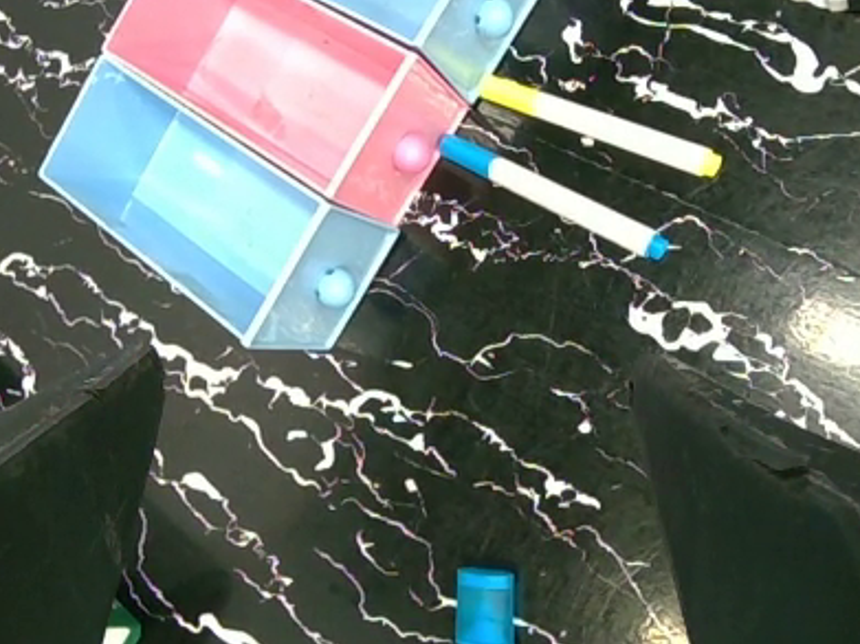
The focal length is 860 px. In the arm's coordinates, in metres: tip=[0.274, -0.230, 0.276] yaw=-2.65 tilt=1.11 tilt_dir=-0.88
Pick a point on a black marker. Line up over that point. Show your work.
Black marker: pixel (484, 638)
Where the gripper would land: (620, 413)
Offset right in the picture ~ -0.060 m
Offset up in the picture ~ -0.098 m
Picture right, in the arm's axes = (cos(yaw), sin(yaw)) = (cos(-2.65), sin(-2.65)) = (-0.882, -0.472)
Picture up, in the arm's axes = (-sin(yaw), cos(yaw)) = (0.472, -0.882)
Move = offset right * picture right + offset up * picture up = -0.060 * (-0.882, -0.472) + (-0.098) * (0.472, -0.882) = (0.007, 0.115) m
New position = tip + move = (0.274, -0.230) + (0.007, 0.115) = (0.281, -0.115) m
Length of the move = sqrt(0.007**2 + 0.115**2) = 0.115 m
Lined up already (within 0.02 m)? 0.115 >= 0.02, so no
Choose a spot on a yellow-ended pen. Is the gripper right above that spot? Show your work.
Yellow-ended pen: pixel (588, 121)
Where the gripper would land: (620, 413)
Offset right in the picture ~ -0.009 m
Offset up in the picture ~ 0.138 m
Picture right, in the arm's axes = (cos(yaw), sin(yaw)) = (cos(-2.65), sin(-2.65)) = (-0.882, -0.472)
Picture up, in the arm's axes = (-sin(yaw), cos(yaw)) = (0.472, -0.882)
Move = offset right * picture right + offset up * picture up = -0.009 * (-0.882, -0.472) + 0.138 * (0.472, -0.882) = (0.073, -0.117) m
New position = tip + move = (0.274, -0.230) + (0.073, -0.117) = (0.347, -0.347) m
Length of the move = sqrt(0.073**2 + (-0.117)**2) = 0.138 m
Lined up (within 0.02 m)? 0.138 >= 0.02, so no
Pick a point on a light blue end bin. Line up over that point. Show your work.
Light blue end bin: pixel (232, 260)
Where the gripper would land: (620, 413)
Offset right in the picture ~ -0.208 m
Offset up in the picture ~ 0.084 m
Picture right, in the arm's axes = (cos(yaw), sin(yaw)) = (cos(-2.65), sin(-2.65)) = (-0.882, -0.472)
Picture up, in the arm's axes = (-sin(yaw), cos(yaw)) = (0.472, -0.882)
Move = offset right * picture right + offset up * picture up = -0.208 * (-0.882, -0.472) + 0.084 * (0.472, -0.882) = (0.223, 0.024) m
New position = tip + move = (0.274, -0.230) + (0.223, 0.024) = (0.497, -0.206) m
Length of the move = sqrt(0.223**2 + 0.024**2) = 0.224 m
Lined up already (within 0.02 m)? 0.224 >= 0.02, so no
